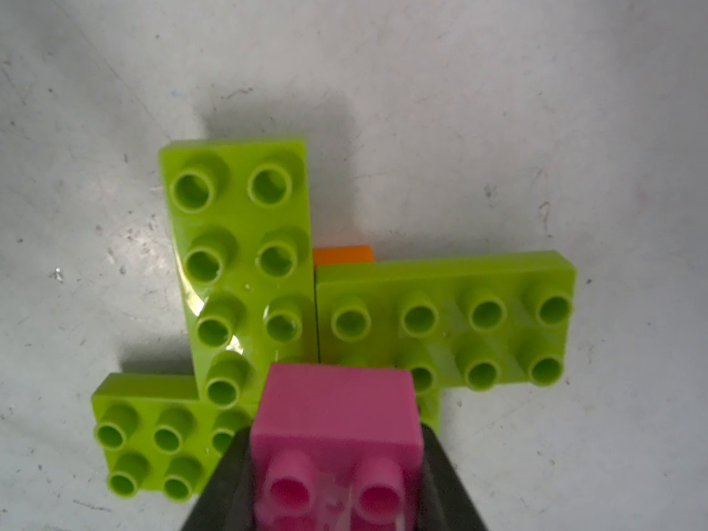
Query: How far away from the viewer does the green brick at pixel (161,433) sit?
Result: It's 11.4 cm away.
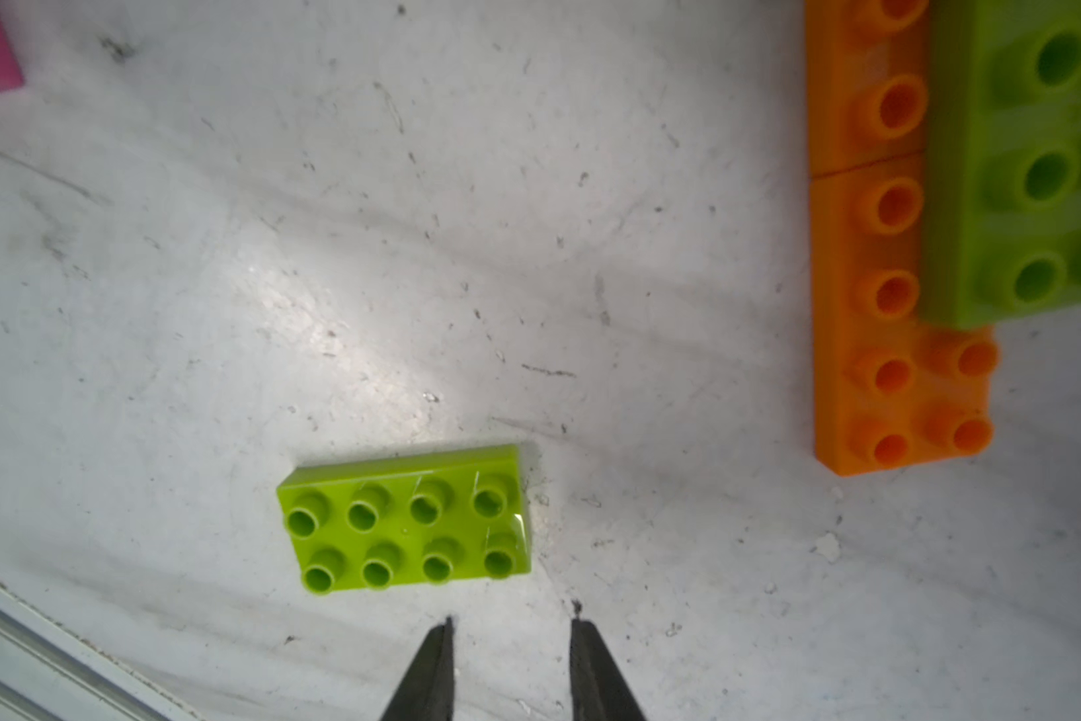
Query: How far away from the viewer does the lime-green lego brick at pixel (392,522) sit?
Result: It's 11.6 cm away.
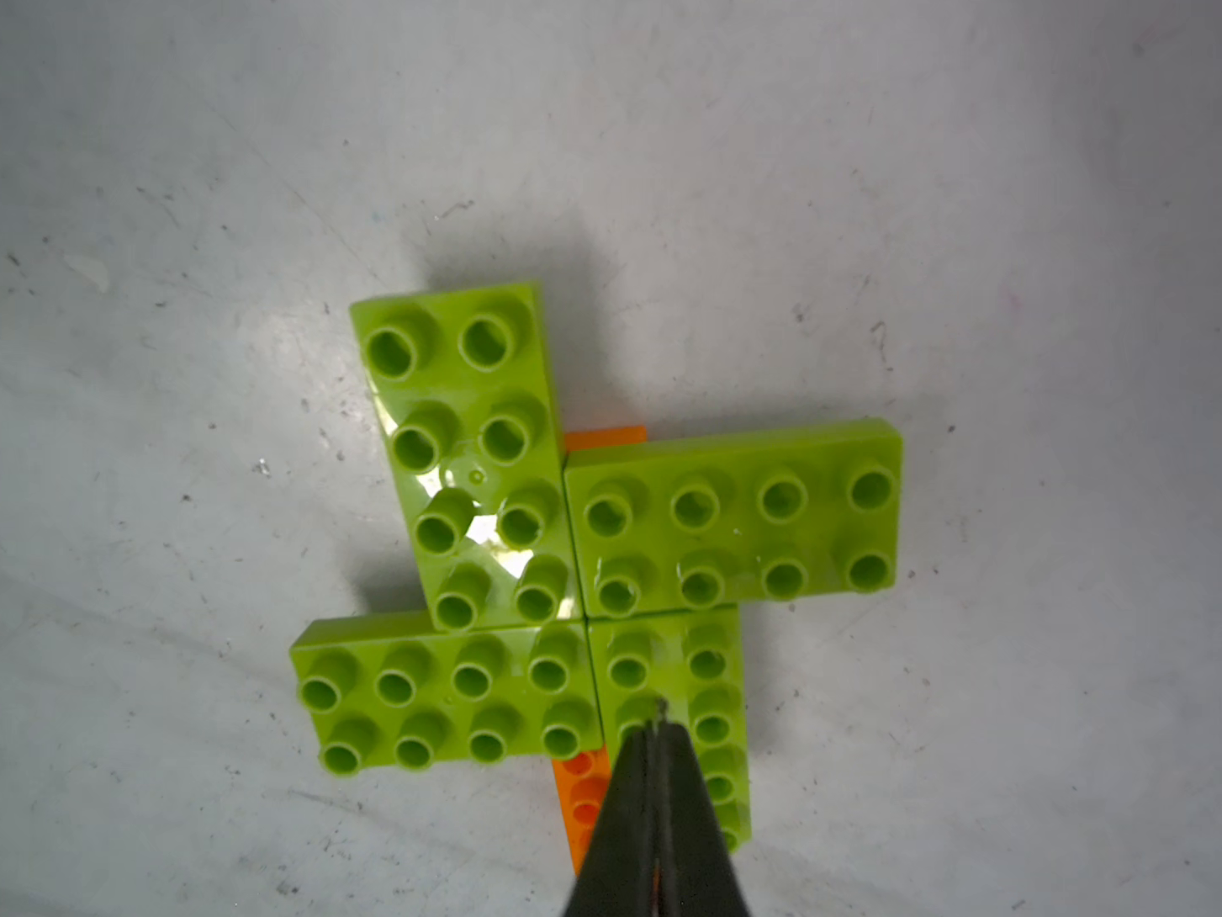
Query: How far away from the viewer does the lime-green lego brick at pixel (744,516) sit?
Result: It's 10.7 cm away.
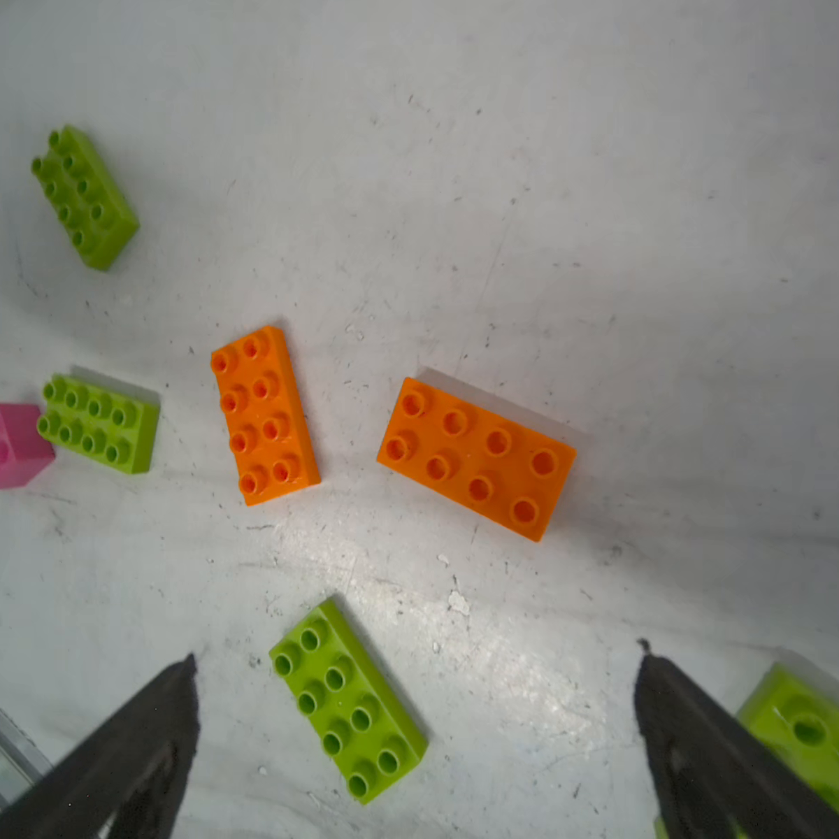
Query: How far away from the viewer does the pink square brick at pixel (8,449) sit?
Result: It's 23.2 cm away.
